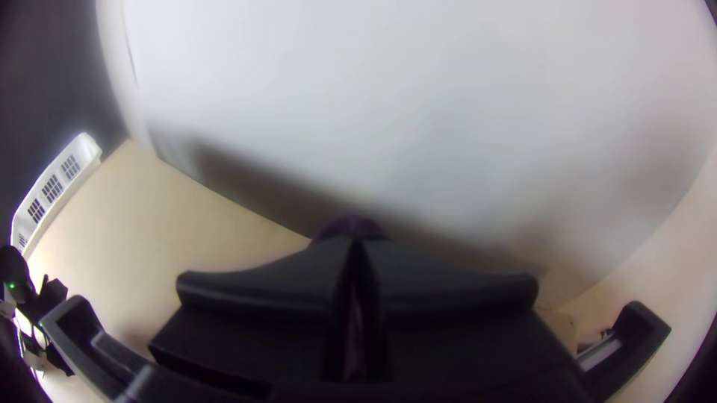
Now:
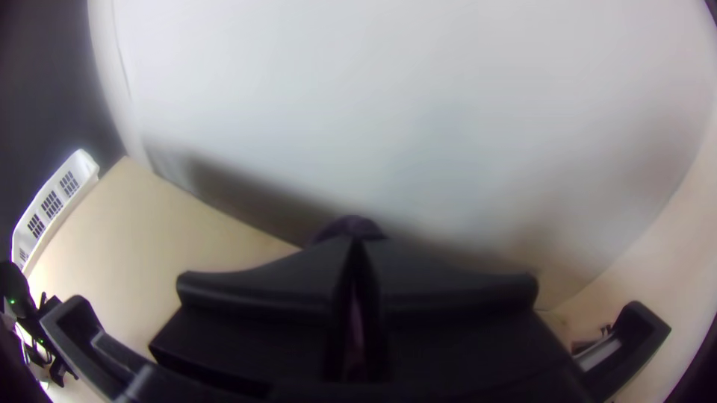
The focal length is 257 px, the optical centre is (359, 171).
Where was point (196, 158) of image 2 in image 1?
[201, 144]
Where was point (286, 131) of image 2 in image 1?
[295, 118]
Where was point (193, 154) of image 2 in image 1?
[198, 140]
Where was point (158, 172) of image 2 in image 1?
[162, 156]
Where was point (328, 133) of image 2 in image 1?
[339, 121]
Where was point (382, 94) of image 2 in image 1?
[396, 82]
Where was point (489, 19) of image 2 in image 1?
[509, 12]
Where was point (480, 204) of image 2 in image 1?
[491, 199]
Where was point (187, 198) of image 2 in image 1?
[191, 184]
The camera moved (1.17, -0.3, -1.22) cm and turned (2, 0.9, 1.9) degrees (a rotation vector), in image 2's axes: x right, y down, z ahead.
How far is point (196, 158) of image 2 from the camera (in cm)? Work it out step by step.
Match in image 1: (201, 144)
Lens distortion: too large to triangulate
Depth by eye ≈ 75.9 cm
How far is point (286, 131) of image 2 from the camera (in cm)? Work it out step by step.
Match in image 1: (295, 118)
Lens distortion: small
Without the rotation = (295, 118) rotated by (-2, -0.9, -1.9) degrees = (290, 129)
Disparity in x = 290 - 286 = 4 px, too small to triangulate
Depth by eye ≈ 52.9 cm
